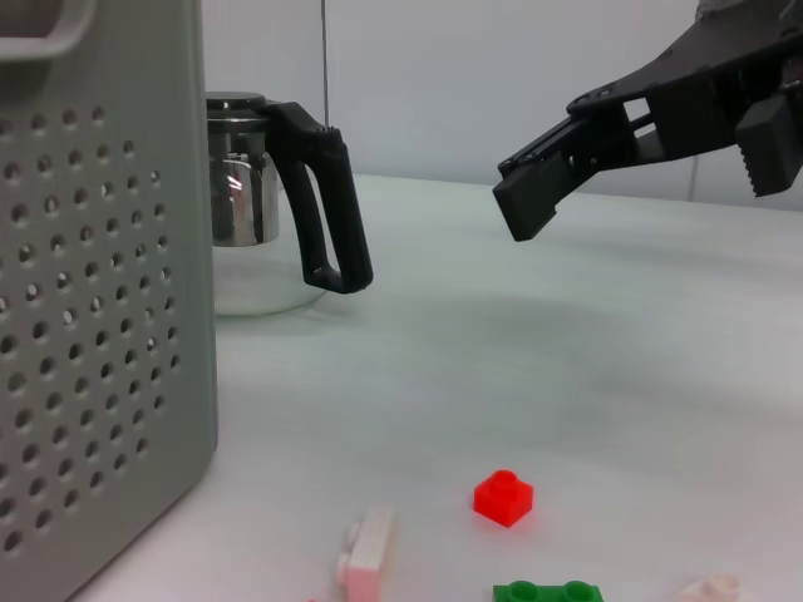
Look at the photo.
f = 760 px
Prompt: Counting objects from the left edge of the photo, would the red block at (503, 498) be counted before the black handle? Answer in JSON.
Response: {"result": "no"}

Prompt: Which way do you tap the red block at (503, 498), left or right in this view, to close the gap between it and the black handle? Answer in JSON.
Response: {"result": "left"}

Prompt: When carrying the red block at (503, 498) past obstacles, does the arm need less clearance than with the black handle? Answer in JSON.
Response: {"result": "yes"}

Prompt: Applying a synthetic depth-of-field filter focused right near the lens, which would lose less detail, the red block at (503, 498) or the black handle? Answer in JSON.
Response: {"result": "the red block"}

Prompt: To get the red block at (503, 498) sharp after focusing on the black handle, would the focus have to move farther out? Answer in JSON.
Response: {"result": "no"}

